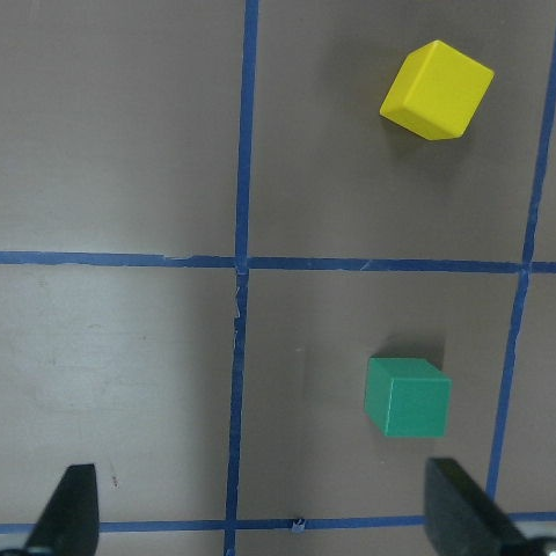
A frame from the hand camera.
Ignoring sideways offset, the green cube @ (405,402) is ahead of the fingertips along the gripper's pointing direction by 9.9 inches.
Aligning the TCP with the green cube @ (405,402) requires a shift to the right.
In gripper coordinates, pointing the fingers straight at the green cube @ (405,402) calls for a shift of 5.4 inches to the right and 2.6 inches down.
